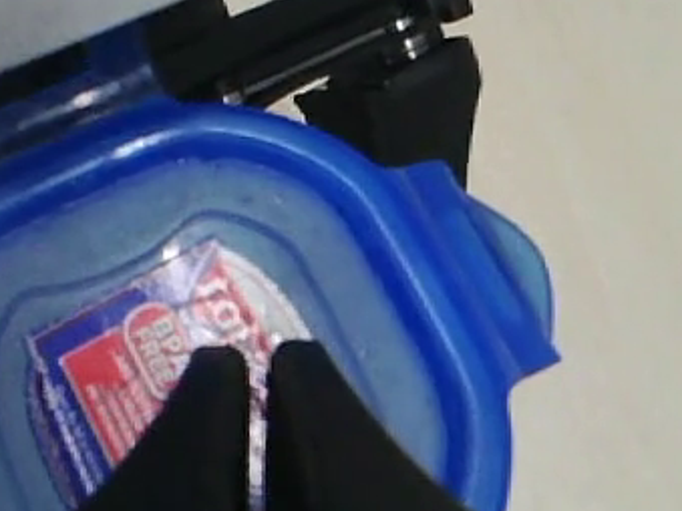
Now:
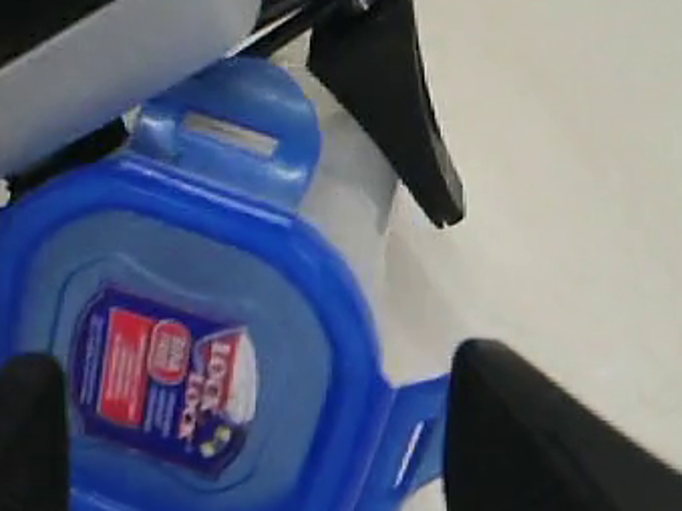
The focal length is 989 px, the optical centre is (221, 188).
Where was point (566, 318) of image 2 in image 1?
[623, 478]
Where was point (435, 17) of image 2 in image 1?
[511, 55]
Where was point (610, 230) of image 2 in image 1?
out of view
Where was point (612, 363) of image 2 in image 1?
out of view
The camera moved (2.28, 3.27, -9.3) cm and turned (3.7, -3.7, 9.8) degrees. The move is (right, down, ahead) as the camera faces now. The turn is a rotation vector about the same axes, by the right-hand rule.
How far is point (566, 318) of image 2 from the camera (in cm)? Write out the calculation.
In image 1: (623, 478)
Lens distortion: small
Corrected for the turn = (623, 478) rotated by (-3.7, 3.7, -9.8) degrees = (760, 476)
Disparity in x = 760 - 566 = 194 px
Pixels from centre = 760 - 221 = 539 px
Depth = (focal length · move right - pixels from centre · move ahead) / disparity = (989 · 2.28 - 539 · (-9.3)) / 194 = (2254.92 - (-5012.7)) / 194 = 7267.62 / 194 = 37.5 cm
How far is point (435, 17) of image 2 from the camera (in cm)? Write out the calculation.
In image 1: (511, 55)
Lens distortion: small
Corrected for the turn = (511, 55) rotated by (-3.7, 3.7, -9.8) degrees = (557, 64)
Disparity in x = 557 - 435 = 122 px
Pixels from centre = 557 - 221 = 336 px
Depth = (focal length · move right - pixels from centre · move ahead) / disparity = (989 · 2.28 - 336 · (-9.3)) / 122 = (2254.92 - (-3124.8)) / 122 = 5379.72 / 122 = 44.1 cm
